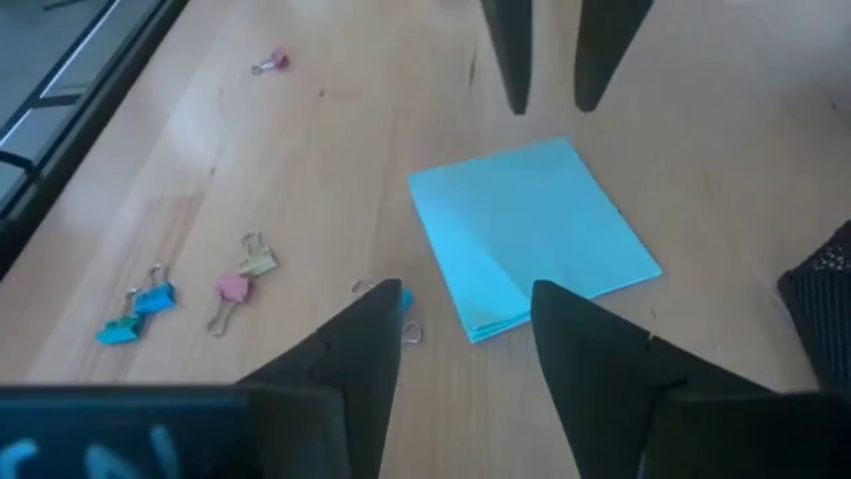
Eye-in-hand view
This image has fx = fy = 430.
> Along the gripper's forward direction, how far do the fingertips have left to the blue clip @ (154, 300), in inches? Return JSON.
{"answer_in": 2.4}
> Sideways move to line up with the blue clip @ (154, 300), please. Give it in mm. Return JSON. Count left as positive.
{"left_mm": 121}
